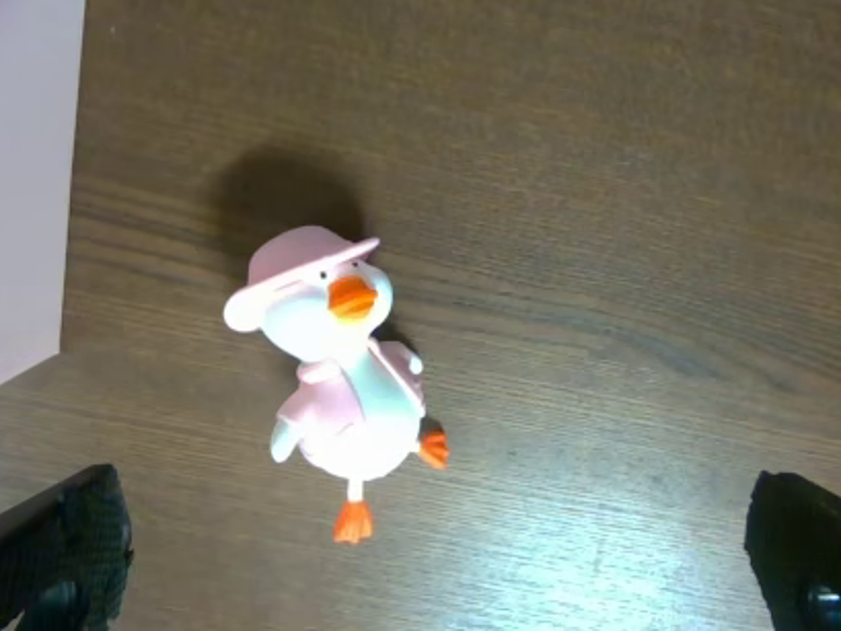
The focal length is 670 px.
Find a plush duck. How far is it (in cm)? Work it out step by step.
Position in the image: (313, 299)
Endpoints: (287, 233), (370, 479)
Span in the image = sqrt((370 - 287)**2 + (479 - 233)**2) = 260 px
Real span ~ 10.2 cm
Depth = focal length * real span / span in the image = 670 * 10.2 / 260 = 26.3 cm
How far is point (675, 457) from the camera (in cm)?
32.1
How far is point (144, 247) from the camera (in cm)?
29.0
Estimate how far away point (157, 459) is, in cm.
30.2
